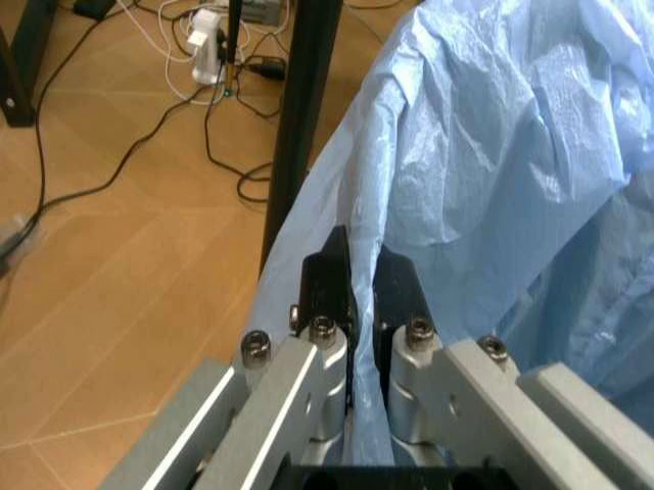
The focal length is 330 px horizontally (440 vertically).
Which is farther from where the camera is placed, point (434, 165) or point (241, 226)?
point (241, 226)

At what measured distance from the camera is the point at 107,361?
0.644m

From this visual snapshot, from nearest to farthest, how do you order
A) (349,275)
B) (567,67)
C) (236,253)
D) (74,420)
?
(349,275) < (567,67) < (74,420) < (236,253)

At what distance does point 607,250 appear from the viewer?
0.478ft

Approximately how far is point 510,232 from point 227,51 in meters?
1.100

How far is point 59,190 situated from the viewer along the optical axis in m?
0.809

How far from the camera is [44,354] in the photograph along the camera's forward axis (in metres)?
0.628

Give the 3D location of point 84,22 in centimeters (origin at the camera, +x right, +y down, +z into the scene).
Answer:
(-85.9, -60.3, 116.0)

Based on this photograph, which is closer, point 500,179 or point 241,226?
point 500,179

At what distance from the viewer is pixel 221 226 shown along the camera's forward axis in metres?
0.859

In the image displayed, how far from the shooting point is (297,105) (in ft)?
1.247

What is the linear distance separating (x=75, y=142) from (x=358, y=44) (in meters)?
1.160

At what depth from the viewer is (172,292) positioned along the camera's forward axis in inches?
29.26

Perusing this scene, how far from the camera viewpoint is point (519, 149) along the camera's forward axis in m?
0.126

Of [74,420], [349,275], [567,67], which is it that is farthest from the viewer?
[74,420]

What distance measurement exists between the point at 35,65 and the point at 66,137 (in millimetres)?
230

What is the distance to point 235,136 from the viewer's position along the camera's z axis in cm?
103.8

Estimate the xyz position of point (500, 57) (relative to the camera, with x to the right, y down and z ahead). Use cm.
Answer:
(6.2, -5.1, 11.8)

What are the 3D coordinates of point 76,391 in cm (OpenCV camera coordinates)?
(-46.5, 19.8, 60.8)

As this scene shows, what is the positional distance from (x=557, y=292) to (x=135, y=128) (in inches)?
42.84

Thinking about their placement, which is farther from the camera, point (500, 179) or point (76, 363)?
point (76, 363)

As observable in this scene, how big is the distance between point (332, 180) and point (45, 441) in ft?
2.296

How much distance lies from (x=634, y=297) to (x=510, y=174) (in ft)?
0.263
